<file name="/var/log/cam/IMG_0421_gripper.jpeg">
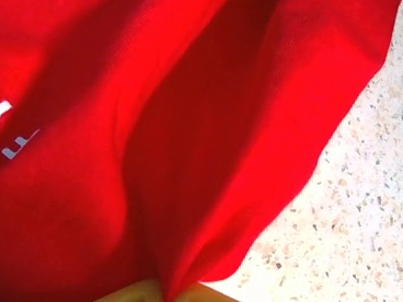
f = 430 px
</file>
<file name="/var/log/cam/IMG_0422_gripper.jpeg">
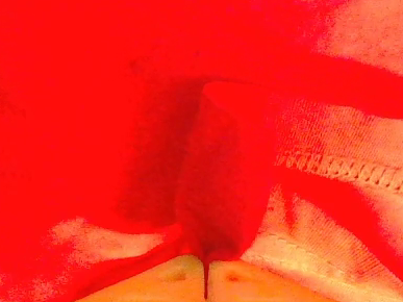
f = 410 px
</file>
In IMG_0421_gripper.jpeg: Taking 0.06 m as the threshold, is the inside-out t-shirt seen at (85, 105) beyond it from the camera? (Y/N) Y
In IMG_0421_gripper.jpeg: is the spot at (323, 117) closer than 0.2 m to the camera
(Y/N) Y
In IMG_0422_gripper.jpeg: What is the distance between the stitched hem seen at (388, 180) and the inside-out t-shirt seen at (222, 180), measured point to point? 0.040 m
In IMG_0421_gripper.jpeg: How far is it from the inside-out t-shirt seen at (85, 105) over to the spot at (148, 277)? 0.043 m
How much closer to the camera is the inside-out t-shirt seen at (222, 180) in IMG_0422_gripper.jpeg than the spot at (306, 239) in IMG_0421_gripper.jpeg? 0.059 m
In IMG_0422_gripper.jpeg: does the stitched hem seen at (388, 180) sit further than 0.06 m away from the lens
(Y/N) Y
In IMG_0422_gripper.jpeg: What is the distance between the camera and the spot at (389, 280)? 0.102 m
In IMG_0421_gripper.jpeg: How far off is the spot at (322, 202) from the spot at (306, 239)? 0.017 m
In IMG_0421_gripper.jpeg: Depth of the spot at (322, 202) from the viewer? 0.163 m
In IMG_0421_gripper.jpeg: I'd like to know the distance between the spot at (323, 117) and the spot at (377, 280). 0.086 m
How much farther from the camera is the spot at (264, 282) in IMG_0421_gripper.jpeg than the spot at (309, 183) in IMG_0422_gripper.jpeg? 0.043 m
